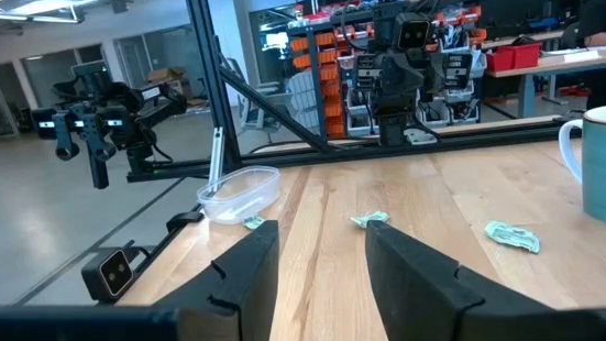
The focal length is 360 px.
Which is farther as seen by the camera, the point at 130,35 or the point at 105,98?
the point at 130,35

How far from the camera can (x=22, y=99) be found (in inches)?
199.11

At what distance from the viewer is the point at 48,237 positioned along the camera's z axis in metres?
2.653

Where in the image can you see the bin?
(241, 194)

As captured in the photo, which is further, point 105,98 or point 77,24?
point 77,24

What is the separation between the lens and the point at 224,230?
540 millimetres

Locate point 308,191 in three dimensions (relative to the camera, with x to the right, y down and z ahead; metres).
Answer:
(0.009, 0.039, 0.639)

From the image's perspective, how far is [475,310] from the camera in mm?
57

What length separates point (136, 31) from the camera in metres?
4.959

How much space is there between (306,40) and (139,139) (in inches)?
81.00

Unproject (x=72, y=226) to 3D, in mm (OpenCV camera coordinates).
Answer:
(-1887, 454, 2792)

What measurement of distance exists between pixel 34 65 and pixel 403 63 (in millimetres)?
6158

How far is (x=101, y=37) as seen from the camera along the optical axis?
494.8 centimetres

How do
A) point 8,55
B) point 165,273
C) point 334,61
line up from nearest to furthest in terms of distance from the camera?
point 165,273 < point 334,61 < point 8,55

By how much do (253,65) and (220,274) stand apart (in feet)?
16.150

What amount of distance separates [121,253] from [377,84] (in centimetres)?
44.5

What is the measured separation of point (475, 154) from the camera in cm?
68.5

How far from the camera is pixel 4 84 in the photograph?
4989mm
